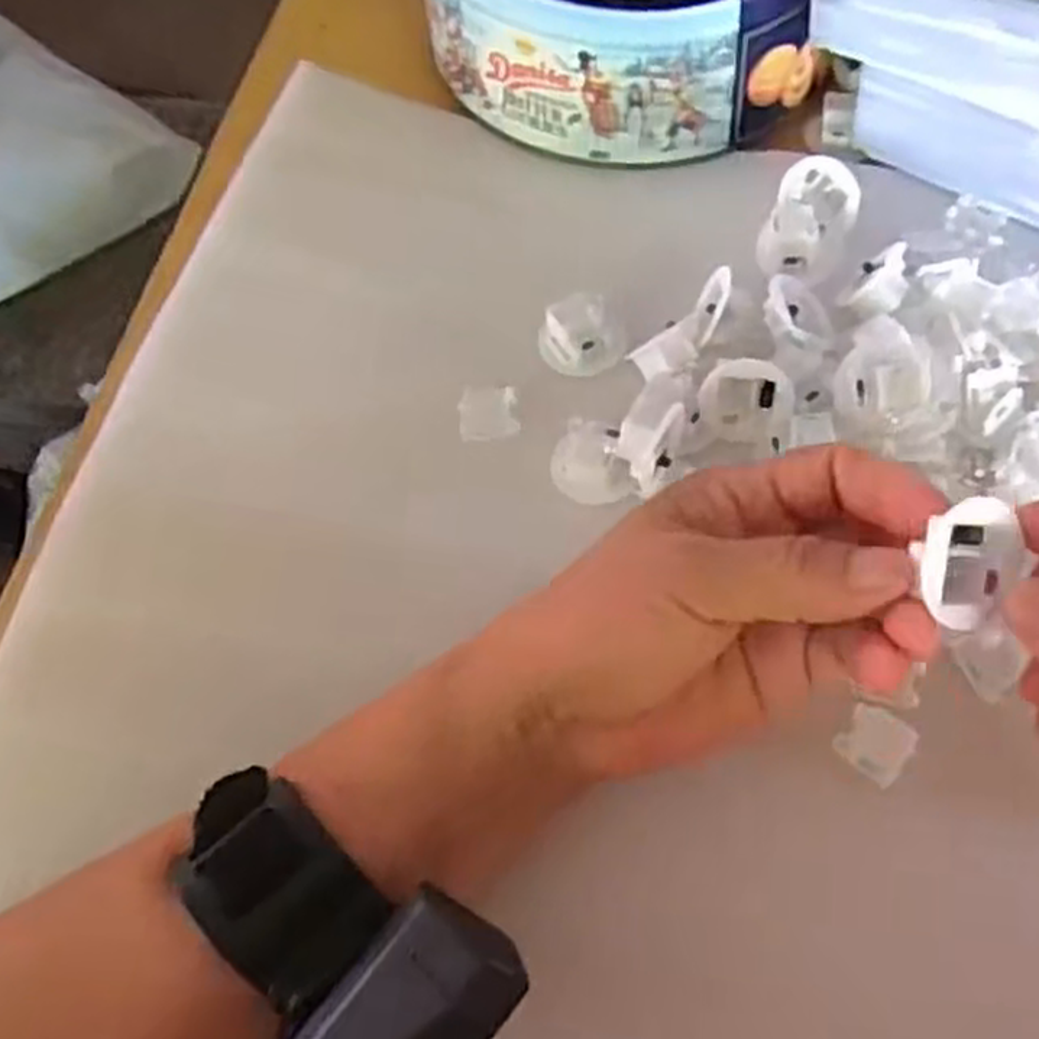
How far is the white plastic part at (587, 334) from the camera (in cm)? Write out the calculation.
Endpoints: (538, 337), (626, 336)
Physical size ≈ 3.2 cm
Size in pixels = √((626 − 538)² + (337 − 336)²) = 88 px
Focal length ≈ 1060 px
Distance from the camera = focal length × physical size ÷ size in pixels = 1060 × 3.2 ÷ 88 = 38.5 cm
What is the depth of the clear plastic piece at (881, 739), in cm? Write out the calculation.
Endpoints: (852, 710), (915, 753)
Physical size ≈ 2.3 cm
Size in pixels = √((915 − 852)² + (753 − 710)²) = 76 px
Distance from the camera = focal length × physical size ÷ size in pixels = 1060 × 2.3 ÷ 76 = 32.1 cm
